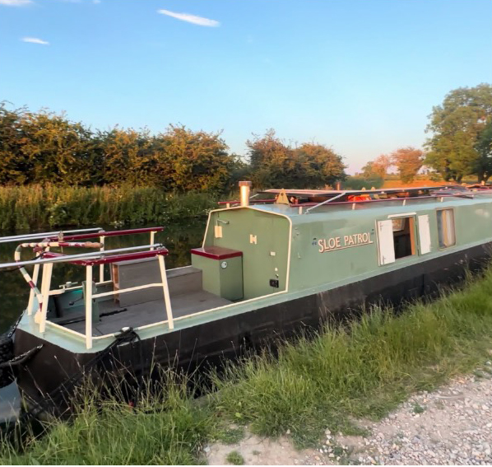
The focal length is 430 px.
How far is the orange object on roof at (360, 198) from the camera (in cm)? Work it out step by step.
Edge pixels: (347, 199), (370, 197)
True size ≈ 38.5 cm
Size in the image = √((370 − 347)² + (199 − 197)²) = 23 px
Distance from the camera = focal length × true size / size in the image = 430 × 38.5 / 23 = 719.8 cm
